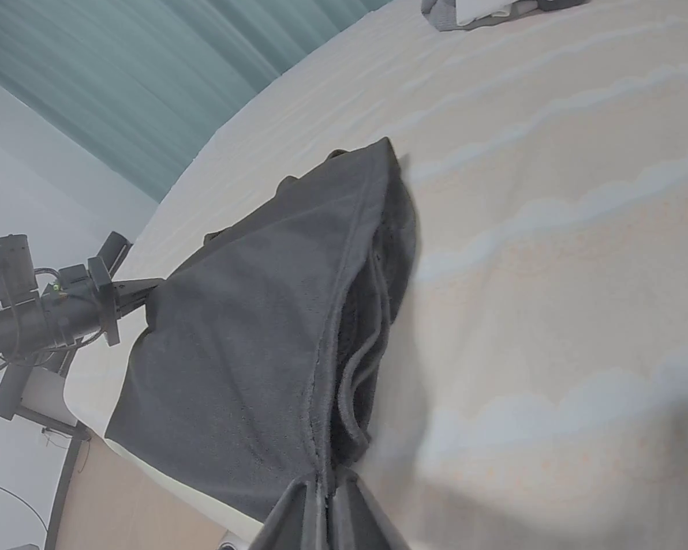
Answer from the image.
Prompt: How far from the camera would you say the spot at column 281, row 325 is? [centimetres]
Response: 14.5 cm, roughly.

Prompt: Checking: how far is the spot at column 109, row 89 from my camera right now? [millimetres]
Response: Depth: 1506 mm.

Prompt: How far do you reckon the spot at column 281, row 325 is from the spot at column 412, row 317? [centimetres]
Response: approx 6.3 cm

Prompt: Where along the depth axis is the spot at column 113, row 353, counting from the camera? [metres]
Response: Roughly 0.403 m from the viewpoint.

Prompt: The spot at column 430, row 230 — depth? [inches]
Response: Roughly 5.9 in from the viewpoint.

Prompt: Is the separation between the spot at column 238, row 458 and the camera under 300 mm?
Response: yes

